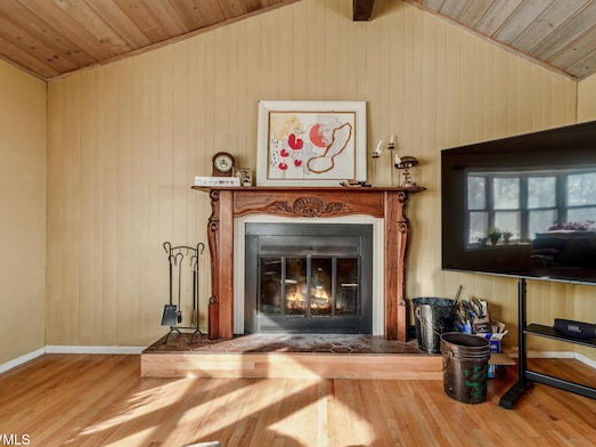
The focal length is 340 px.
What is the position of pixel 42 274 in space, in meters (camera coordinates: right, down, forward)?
(-2.27, 0.45, 3.10)

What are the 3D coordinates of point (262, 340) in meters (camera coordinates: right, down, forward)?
(-0.29, 0.98, 2.86)

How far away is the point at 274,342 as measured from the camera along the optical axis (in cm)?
281

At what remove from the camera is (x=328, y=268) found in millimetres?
3022

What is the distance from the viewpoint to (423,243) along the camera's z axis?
9.80 ft

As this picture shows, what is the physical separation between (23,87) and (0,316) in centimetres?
186

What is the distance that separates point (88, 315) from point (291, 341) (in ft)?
6.11

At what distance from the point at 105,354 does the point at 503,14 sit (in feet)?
14.5

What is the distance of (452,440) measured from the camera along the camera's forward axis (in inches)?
71.4

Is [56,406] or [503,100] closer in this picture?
[56,406]

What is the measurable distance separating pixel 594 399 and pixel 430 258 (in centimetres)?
140

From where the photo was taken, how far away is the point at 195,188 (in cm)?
293

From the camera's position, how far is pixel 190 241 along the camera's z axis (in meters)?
3.09

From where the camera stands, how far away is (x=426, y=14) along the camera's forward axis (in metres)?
2.95

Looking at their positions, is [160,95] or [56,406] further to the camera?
[160,95]

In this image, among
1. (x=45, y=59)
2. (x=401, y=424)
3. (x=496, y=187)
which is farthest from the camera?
(x=45, y=59)

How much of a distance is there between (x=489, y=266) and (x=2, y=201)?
375cm

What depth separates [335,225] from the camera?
2.98 metres

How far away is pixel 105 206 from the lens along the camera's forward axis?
312 centimetres

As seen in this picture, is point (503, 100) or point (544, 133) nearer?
point (544, 133)

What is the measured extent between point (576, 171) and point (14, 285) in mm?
4196

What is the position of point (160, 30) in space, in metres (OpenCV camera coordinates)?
(-1.17, -1.65, 2.88)

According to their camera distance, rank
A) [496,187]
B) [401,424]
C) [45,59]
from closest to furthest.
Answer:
[401,424], [496,187], [45,59]
